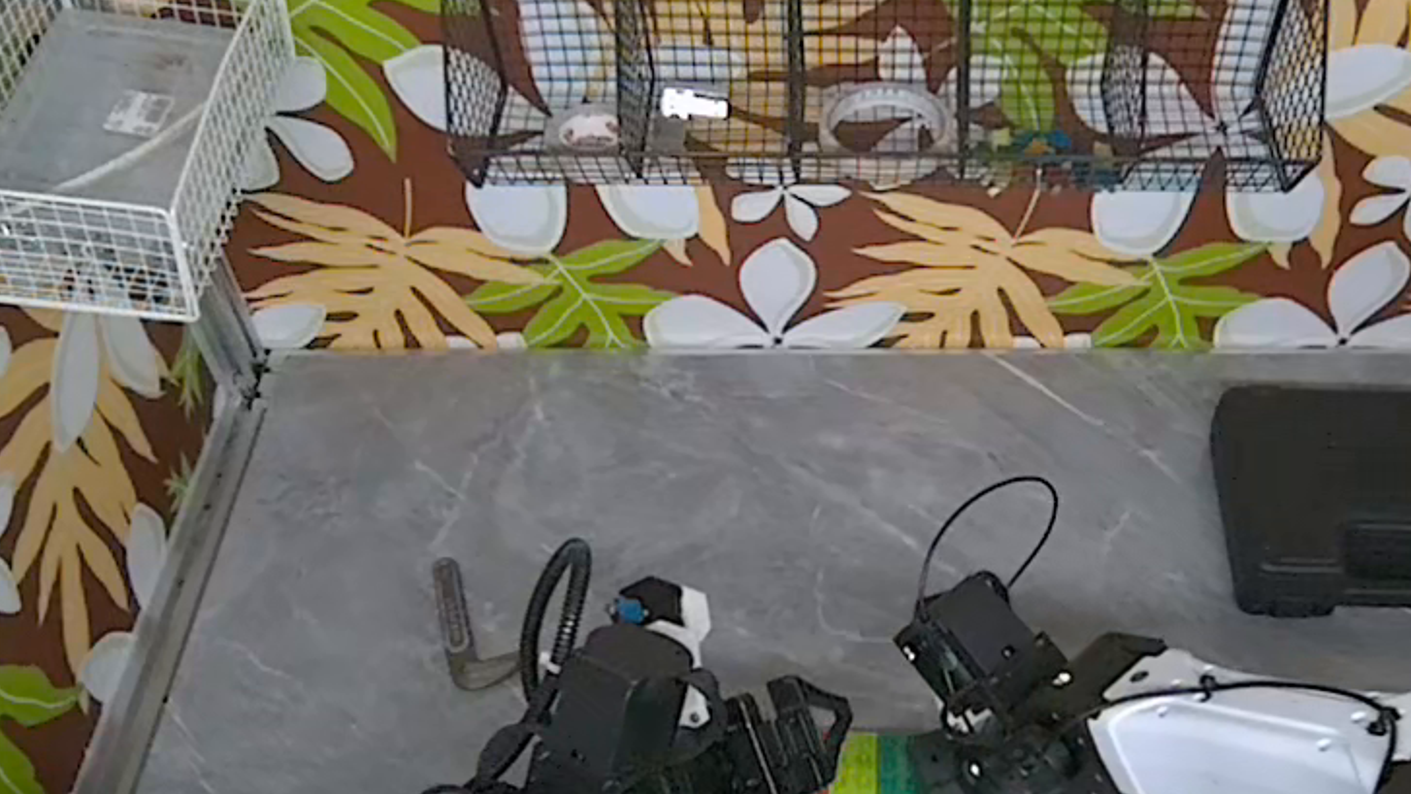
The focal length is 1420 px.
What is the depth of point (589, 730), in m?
0.694
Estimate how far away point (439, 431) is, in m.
1.186
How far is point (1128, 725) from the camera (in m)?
0.678
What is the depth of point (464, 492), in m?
1.143
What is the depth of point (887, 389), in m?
1.217
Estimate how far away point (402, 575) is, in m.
1.091
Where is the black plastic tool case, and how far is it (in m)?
(1326, 515), 1.068 m
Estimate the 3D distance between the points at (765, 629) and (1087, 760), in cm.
40.9
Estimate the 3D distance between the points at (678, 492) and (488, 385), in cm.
21.0
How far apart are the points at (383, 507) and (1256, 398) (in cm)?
70.0
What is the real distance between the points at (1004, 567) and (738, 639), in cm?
21.4
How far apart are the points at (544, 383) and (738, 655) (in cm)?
32.5
